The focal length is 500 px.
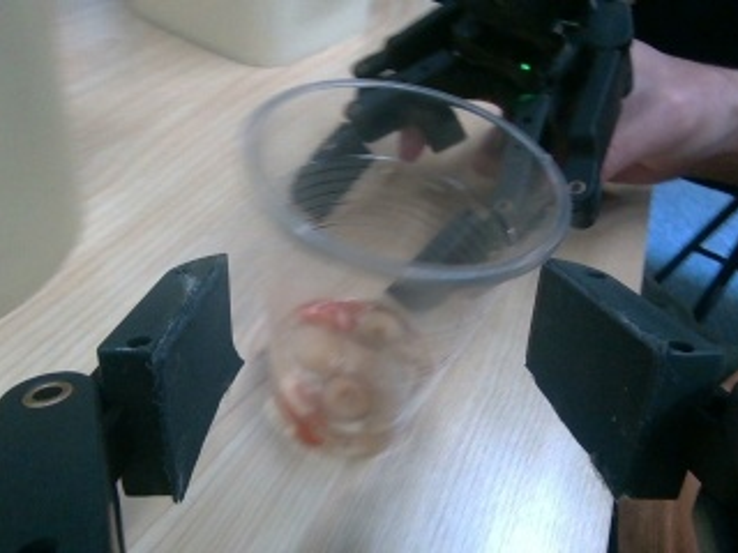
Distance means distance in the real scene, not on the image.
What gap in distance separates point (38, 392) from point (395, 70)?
193 millimetres

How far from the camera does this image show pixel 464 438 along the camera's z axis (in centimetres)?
17.1

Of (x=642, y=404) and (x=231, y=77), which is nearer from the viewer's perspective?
(x=642, y=404)

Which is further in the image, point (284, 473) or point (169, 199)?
point (169, 199)

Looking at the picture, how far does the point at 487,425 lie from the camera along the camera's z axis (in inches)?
6.95

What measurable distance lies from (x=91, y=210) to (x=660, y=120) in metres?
0.25

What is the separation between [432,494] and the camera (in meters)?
0.16

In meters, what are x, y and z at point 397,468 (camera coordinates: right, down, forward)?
(0.009, 0.061, 0.159)

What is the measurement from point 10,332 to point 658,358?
0.620 feet

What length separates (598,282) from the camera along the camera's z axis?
91mm

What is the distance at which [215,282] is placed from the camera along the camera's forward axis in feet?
0.29

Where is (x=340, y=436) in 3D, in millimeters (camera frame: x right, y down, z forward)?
(-9, 48, 151)

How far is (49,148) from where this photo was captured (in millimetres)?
167

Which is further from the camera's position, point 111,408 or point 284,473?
point 284,473

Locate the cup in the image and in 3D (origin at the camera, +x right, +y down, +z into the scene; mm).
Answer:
(390,275), at (4, 0, 99)

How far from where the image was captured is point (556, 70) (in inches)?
6.98

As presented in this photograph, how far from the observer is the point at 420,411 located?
175 millimetres

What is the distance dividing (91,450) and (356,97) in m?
0.12
